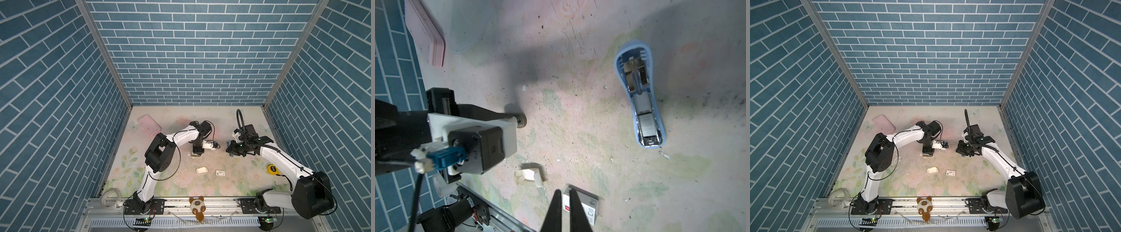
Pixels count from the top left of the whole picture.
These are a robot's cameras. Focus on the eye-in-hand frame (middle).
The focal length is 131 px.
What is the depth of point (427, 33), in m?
0.35
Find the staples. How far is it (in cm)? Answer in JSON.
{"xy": [646, 128], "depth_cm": 14.1}
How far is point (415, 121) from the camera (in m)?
0.12
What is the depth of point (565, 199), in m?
0.22
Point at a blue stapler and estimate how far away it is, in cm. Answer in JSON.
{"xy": [640, 96], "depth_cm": 13.6}
